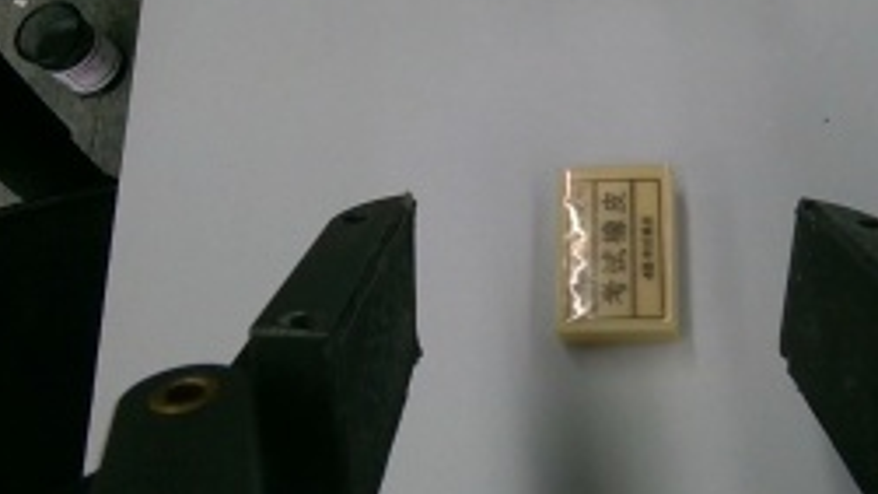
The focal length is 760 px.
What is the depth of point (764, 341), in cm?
14.5
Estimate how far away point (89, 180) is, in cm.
48.3
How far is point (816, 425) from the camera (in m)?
0.14
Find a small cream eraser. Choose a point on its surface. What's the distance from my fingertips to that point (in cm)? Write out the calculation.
Where the fingertips would meet: at (586, 254), depth ≈ 11.2 cm
Small cream eraser: at (617, 208), depth ≈ 14.5 cm
Forward = object depth − fingertip depth = 14.5 − 11.2 = 3.3 cm
Right of the fingertips ≈ 0.9 cm
Down from the fingertips ≈ -0.6 cm
Distance = √(forward² + right² + down²) = √(3.3² + 0.9² + (-0.6)²) = 3.5 cm
